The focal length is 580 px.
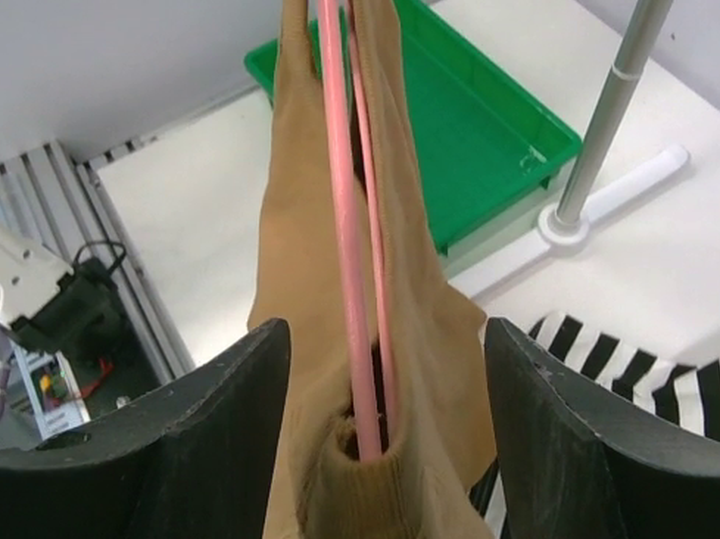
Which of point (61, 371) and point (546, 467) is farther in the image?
point (61, 371)

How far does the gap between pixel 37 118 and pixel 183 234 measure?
0.846 ft

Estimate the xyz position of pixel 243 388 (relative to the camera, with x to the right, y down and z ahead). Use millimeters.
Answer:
(-20, 21, 104)

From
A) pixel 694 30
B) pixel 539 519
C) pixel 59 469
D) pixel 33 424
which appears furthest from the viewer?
pixel 694 30

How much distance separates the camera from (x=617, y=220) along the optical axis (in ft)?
2.112

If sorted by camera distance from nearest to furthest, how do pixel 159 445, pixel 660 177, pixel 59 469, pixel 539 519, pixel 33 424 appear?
pixel 59 469 < pixel 159 445 < pixel 539 519 < pixel 33 424 < pixel 660 177

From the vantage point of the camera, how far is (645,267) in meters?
0.613

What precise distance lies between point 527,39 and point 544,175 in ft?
0.954

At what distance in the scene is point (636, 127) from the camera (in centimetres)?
70.3

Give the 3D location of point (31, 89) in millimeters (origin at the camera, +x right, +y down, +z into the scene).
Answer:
(-398, -220, 716)

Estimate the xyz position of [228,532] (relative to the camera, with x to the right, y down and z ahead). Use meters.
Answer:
(-0.021, 0.043, 0.097)

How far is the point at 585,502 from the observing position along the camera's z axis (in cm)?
7.1

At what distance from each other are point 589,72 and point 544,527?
30.86 inches

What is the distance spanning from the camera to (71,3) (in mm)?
664

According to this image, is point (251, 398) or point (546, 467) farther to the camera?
point (251, 398)

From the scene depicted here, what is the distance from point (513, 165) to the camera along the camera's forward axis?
2.262ft

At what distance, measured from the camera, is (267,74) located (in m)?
0.745

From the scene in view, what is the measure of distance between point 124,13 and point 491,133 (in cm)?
47.1

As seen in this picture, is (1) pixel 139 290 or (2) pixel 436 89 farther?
(2) pixel 436 89

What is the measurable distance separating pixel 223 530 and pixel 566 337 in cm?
52.1

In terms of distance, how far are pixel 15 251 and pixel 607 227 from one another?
0.578 metres

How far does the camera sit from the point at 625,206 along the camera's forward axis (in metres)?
0.642

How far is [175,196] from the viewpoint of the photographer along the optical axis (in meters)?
0.722
